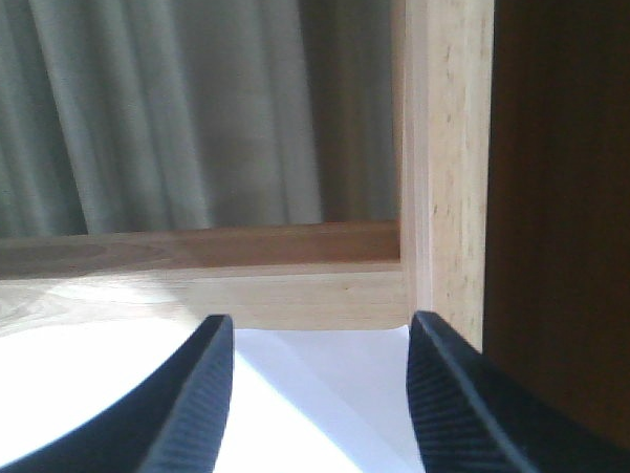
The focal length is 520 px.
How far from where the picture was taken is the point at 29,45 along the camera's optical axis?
1.888 ft

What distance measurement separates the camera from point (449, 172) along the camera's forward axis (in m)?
0.171

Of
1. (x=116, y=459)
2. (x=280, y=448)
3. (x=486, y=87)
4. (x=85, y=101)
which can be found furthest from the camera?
(x=85, y=101)

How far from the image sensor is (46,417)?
0.284m

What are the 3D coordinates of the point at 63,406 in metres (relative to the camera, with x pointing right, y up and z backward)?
(-0.138, -0.093, -0.292)

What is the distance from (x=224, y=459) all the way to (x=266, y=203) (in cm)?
42.3

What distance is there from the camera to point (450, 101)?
161 millimetres

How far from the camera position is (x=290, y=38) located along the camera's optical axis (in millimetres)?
556

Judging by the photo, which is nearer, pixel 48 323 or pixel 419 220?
pixel 419 220

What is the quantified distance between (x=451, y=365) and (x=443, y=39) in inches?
4.10

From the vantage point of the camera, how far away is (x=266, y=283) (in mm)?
356

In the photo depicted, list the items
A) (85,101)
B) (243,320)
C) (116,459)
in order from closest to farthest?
1. (116,459)
2. (243,320)
3. (85,101)

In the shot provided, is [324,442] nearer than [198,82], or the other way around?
[324,442]

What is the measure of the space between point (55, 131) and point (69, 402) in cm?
40.1

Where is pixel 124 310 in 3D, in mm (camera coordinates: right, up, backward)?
(-138, -54, -380)

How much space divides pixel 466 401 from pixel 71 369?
355 millimetres

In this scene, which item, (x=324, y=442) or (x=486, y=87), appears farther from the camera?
(x=324, y=442)

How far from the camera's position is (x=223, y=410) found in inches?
4.14

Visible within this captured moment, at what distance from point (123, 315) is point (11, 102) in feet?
1.255

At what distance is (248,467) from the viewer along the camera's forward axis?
23.9 centimetres

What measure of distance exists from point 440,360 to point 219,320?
46mm

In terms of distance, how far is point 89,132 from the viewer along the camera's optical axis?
58.5 centimetres

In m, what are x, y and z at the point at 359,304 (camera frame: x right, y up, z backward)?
(0.029, -0.045, -0.346)
